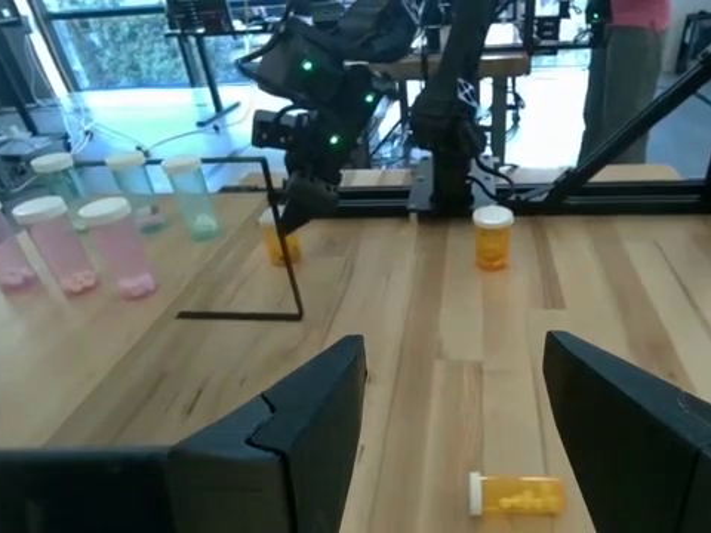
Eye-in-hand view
Query: If you swept your gaze across the photo from one side edge to the other, which edge, left or right, should you start from to reach the small orange medicine bottle at pixel 508,495 as early as possible?
Result: right
Query: Pulling the small orange medicine bottle at pixel 508,495 toward the side edge of the photo it's closest to: left or right?
Result: right
